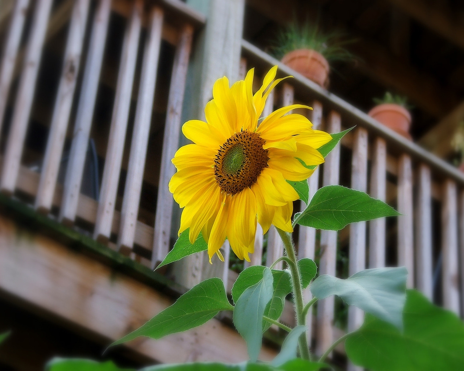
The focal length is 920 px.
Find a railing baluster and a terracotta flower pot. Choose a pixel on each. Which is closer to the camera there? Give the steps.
Railing baluster: pixel (140, 131), depth ≈ 296.0 cm
Terracotta flower pot: pixel (308, 65), depth ≈ 365.3 cm
Comparison: 296.0 < 365.3
Closer: railing baluster
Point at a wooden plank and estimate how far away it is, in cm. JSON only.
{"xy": [329, 244], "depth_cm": 315.1}
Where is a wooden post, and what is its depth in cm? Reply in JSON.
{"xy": [303, 230], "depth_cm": 314.3}
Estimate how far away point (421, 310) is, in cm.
156.3
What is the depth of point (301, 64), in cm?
365.9
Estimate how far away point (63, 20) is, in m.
3.435
